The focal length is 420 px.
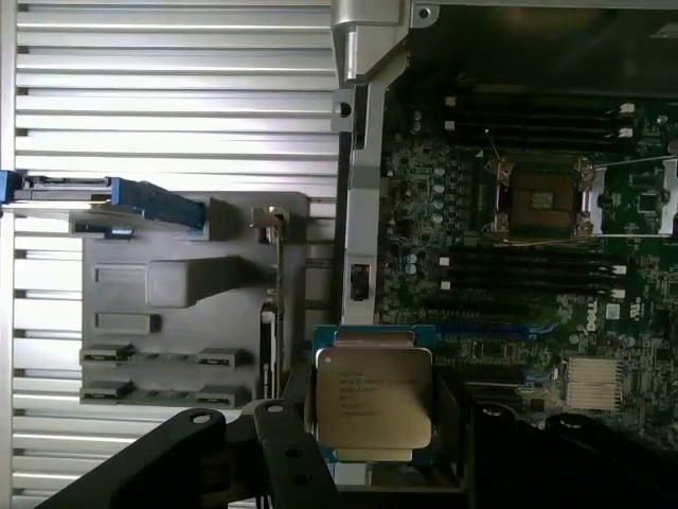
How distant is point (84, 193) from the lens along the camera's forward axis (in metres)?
0.246

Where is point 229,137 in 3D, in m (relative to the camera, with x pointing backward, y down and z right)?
(-0.398, -0.117, -0.104)

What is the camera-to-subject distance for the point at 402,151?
371 mm

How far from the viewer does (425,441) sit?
13.0cm

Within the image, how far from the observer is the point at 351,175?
0.231 m

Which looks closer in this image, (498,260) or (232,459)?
(232,459)

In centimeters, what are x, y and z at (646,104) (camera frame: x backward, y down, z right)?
(-36.2, -13.6, 27.1)

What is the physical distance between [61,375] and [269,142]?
310 millimetres

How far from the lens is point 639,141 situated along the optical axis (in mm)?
363

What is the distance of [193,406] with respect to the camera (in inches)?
14.99

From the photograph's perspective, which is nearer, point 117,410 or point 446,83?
point 446,83

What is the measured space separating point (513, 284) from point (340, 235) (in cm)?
15.9

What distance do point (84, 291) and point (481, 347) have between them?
0.379 meters

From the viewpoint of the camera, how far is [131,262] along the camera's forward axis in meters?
0.397

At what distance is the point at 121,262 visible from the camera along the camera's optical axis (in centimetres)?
39.7

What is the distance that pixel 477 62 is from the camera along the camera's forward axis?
306mm

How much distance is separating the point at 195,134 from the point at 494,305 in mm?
321

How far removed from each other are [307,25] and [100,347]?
359 millimetres

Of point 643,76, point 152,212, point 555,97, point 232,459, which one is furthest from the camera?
point 555,97

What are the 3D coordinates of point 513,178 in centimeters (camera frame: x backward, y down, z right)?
(-36.5, -7.1, 15.4)

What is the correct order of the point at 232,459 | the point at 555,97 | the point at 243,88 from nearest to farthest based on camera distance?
the point at 232,459 < the point at 555,97 < the point at 243,88

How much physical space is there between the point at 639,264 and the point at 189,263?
1.227ft

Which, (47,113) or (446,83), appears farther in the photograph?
(47,113)
